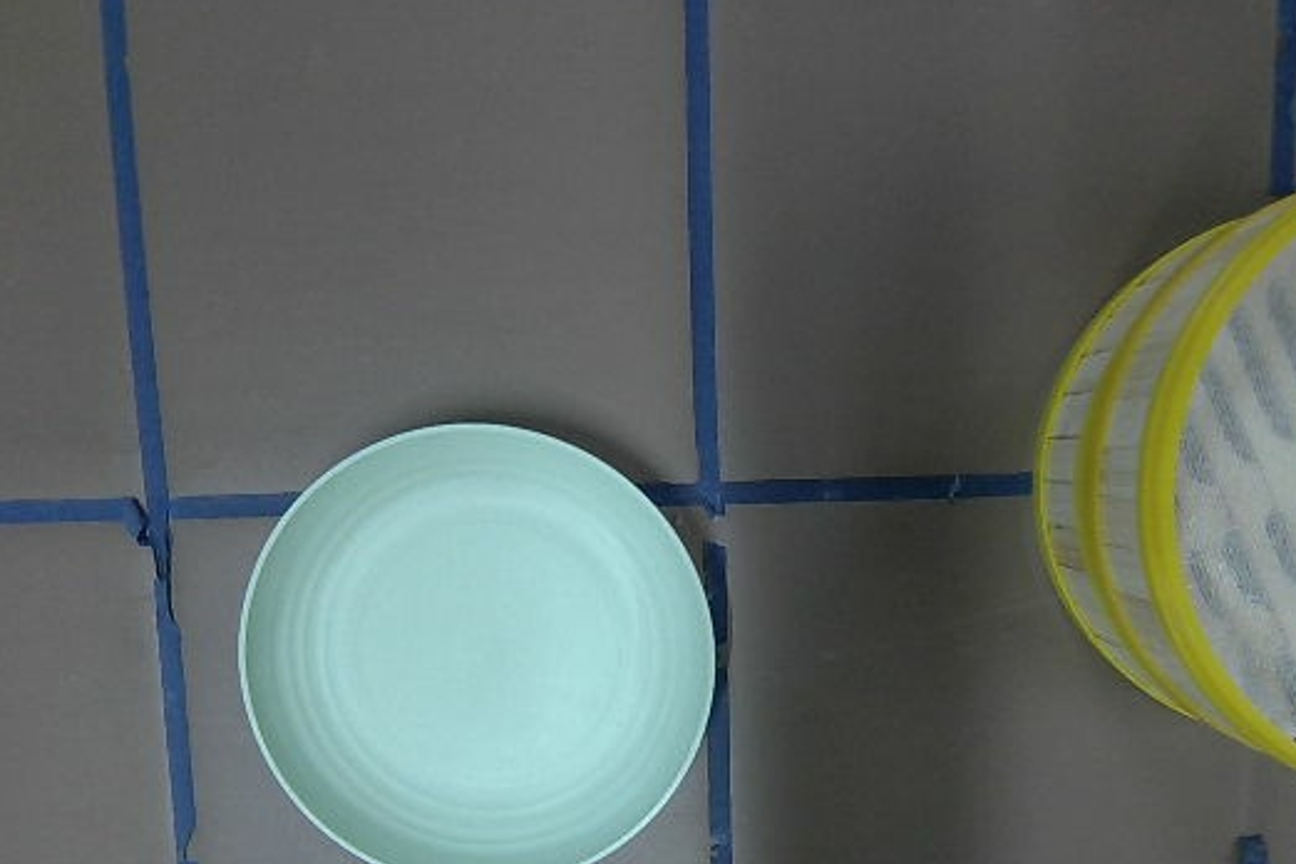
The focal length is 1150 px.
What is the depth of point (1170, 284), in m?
0.42
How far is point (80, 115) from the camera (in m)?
0.48
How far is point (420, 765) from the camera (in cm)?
50.9
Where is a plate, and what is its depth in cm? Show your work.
Location: (477, 661)
Endpoints: (239, 656), (713, 656)
Span in pixels = 713 - 239 = 474 px
Real span ≈ 19.9 cm
Depth = focal length · real span / span in pixels = 1150 · 19.9 / 474 = 48.3 cm
